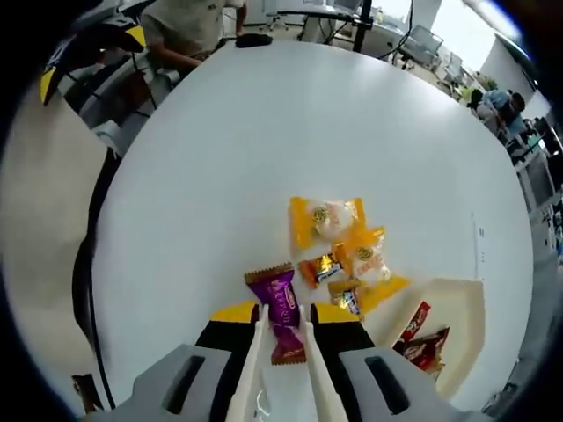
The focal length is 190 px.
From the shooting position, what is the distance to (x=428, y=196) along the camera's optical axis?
19.0 centimetres

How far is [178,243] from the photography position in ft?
0.538

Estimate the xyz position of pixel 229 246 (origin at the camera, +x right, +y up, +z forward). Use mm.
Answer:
(-51, -28, 165)

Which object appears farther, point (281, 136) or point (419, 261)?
point (281, 136)

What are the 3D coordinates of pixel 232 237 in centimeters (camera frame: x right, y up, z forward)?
(-4.8, -2.0, 16.8)

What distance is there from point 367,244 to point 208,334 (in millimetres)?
138

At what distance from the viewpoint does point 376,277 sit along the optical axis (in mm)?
140

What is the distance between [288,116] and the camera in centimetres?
22.3

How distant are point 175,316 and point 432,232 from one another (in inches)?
11.73

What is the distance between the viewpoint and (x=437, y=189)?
19.5 cm

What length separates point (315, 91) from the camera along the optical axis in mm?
248

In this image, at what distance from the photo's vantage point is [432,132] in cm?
23.7

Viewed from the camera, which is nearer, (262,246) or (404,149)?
(262,246)

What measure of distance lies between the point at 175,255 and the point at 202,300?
0.052 m

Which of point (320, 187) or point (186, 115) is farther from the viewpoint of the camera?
point (186, 115)

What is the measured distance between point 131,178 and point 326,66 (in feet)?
1.343

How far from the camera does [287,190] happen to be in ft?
0.608
